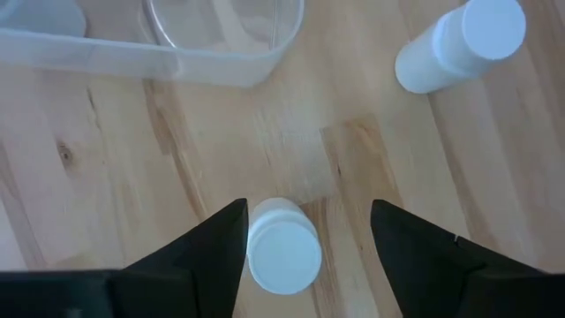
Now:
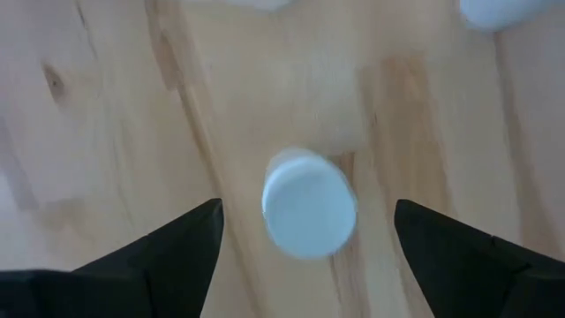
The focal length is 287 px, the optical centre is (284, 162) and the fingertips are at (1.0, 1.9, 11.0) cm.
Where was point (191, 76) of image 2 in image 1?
[183, 142]
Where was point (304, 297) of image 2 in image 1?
out of view
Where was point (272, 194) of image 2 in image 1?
[255, 240]
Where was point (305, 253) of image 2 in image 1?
[285, 292]
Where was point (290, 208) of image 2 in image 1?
[271, 251]
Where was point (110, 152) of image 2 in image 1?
[113, 212]
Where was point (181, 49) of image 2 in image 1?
[174, 121]
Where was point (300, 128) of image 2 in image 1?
[277, 181]
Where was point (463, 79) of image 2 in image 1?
[408, 132]
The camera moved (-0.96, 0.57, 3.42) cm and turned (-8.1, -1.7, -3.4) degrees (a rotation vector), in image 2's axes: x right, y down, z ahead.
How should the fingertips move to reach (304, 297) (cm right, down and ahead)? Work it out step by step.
Same point in image 1: out of view, so can't triangulate
Depth ≈ 21.2 cm
Right of the camera = (x − centre x) × depth / focal length = (304 − 284) × 21.2 / 287 = 1.5 cm
Down from the camera = (y − centre y) × depth / focal length = (297 − 162) × 21.2 / 287 = 10.0 cm
From the fingertips = (right, down, depth) − fingertips = (1.5, 10.0, 21.2) − (1.0, 1.9, 11.0) = (0.5, 8.1, 10.2) cm
Is that point where the fingertips would close? no
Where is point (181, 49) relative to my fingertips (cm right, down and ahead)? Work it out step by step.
Same point in image 1: (174, 121)
Lens distortion: small
Corrected for the turn = (174, 121) rotated by (8.1, 1.7, 3.4) degrees = (184, 73)
Disparity in y = 73 − 49 = 24 px
Pixels from centre = 73 − 162 = -89 px
Depth = (focal length × move down − pixels from centre × move ahead) / disparity = (287 × 0.57 − (-89) × 3.42) / 24 = (163.59 − (-304.38)) / 24 = 467.97 / 24 = 19.5 cm
Right of the camera ≈ -7.1 cm
Down from the camera ≈ -7.8 cm
From the fingertips = (right, down, depth) − fingertips = (-7.1, -7.8, 19.5) − (1.0, 1.9, 11.0) = (-8.1, -9.7, 8.5) cm
Is that point where the fingertips would close? no
